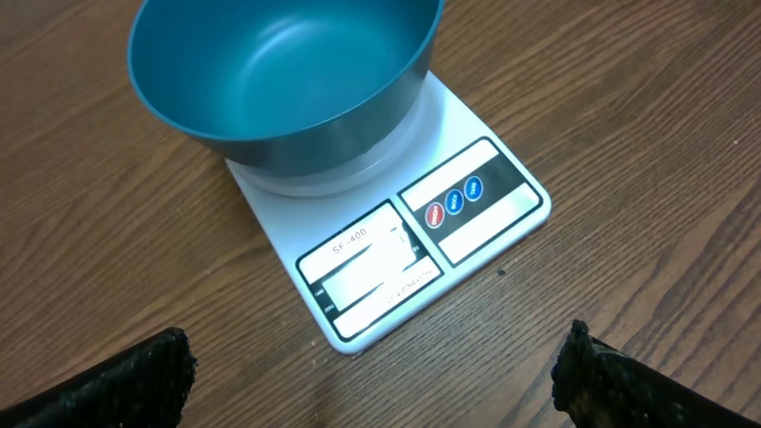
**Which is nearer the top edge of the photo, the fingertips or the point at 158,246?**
the point at 158,246

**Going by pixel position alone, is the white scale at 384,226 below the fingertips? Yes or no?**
no

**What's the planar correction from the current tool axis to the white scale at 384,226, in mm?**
right: 2 mm, then down: 34 mm

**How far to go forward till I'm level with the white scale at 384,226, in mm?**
132 mm

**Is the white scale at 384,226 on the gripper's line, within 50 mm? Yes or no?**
yes

